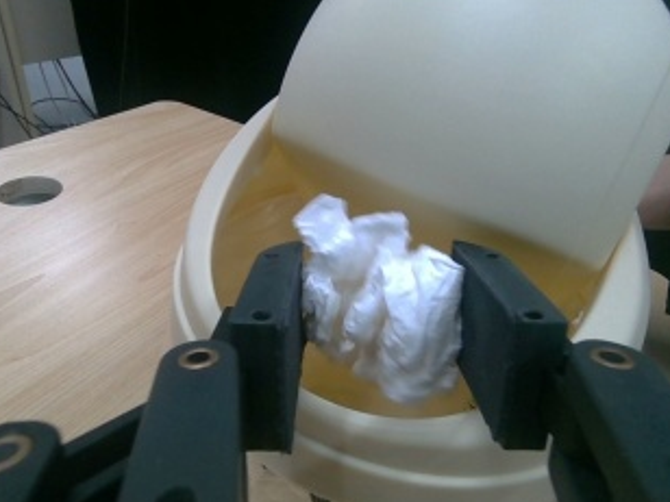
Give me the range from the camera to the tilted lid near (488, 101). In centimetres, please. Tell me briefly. The estimated depth of the tilted lid near (488, 101) from the camera is 9.9 cm.
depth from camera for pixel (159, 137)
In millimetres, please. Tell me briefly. The camera is separated from pixel (159, 137) by 518 mm.
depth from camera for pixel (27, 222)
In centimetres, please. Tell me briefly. Pixel (27, 222) has a depth from the camera of 36.4 cm.
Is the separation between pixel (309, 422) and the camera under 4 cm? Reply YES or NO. NO.
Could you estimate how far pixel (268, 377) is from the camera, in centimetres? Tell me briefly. From the lens, pixel (268, 377) is about 7.3 cm away.
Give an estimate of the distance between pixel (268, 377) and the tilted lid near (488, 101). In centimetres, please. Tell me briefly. The real-world distance between pixel (268, 377) and the tilted lid near (488, 101) is approximately 7.1 cm.
